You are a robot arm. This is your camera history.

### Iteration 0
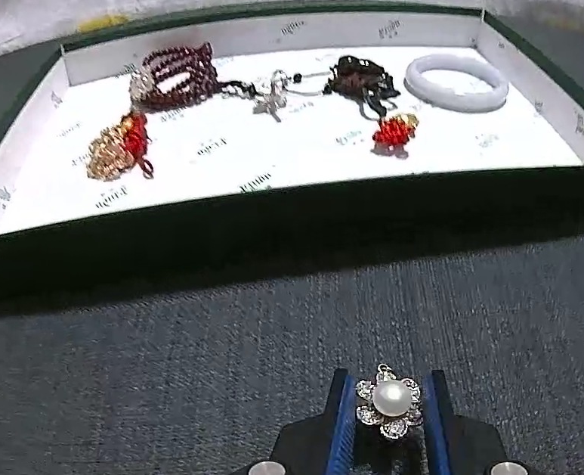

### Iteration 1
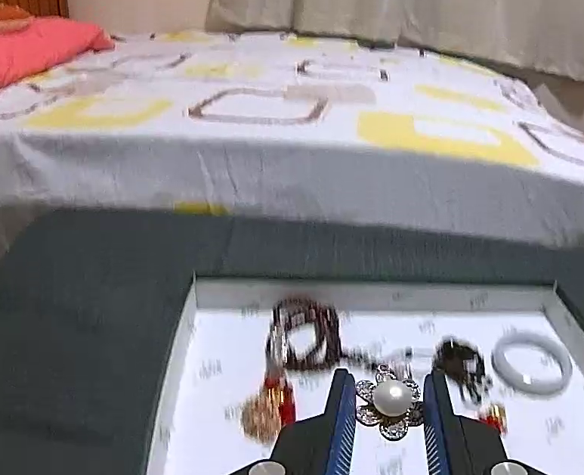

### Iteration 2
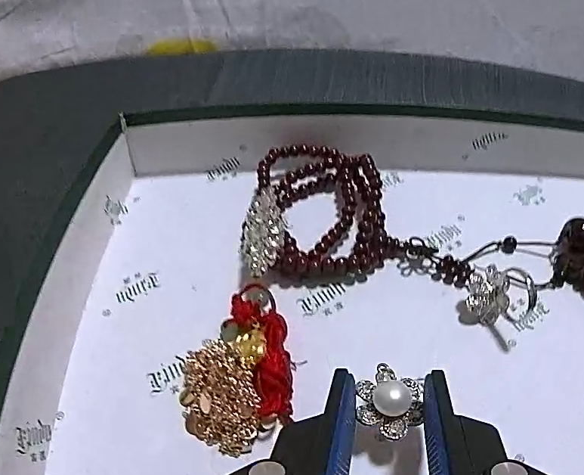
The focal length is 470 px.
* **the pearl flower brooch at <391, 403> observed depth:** 12.3 cm.
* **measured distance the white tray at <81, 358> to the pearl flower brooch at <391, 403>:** 10.9 cm.
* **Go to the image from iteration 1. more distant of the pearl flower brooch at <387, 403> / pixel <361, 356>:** Pixel <361, 356>.
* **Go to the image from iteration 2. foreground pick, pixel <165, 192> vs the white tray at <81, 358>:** The white tray at <81, 358>.
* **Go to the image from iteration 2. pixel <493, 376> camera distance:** 13.9 cm.
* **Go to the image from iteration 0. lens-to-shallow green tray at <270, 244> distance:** 17.8 cm.
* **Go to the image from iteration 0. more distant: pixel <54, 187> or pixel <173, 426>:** Pixel <54, 187>.
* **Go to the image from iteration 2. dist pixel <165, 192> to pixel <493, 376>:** 16.3 cm.
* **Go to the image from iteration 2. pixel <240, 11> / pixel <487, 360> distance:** 37.4 cm.
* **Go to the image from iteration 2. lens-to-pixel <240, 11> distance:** 39.6 cm.
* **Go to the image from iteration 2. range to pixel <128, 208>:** 21.0 cm.
